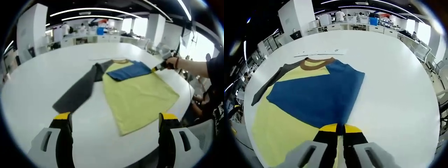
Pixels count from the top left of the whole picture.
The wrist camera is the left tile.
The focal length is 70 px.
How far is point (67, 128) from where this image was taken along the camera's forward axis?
0.065 m

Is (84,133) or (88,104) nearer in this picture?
(84,133)

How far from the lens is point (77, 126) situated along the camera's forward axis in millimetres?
176

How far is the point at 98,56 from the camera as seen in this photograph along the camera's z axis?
536 millimetres

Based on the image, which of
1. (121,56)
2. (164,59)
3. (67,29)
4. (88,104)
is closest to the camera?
(88,104)

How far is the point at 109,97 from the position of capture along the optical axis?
0.871ft

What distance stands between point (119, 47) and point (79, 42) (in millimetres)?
3750

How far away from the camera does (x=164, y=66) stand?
13.43 inches

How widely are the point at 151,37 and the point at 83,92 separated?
15.291 ft

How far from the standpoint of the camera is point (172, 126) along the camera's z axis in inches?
2.17

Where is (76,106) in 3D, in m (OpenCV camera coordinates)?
(-0.120, 0.076, 0.222)

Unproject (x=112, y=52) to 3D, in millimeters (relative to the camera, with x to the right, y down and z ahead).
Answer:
(0, -298, 655)

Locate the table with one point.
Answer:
[30, 80]

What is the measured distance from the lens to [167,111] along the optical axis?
0.738ft

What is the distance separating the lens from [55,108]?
0.201 meters

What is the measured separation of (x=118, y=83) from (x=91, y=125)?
0.663 ft

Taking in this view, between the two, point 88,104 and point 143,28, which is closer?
point 88,104

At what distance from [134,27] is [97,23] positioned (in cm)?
285.3
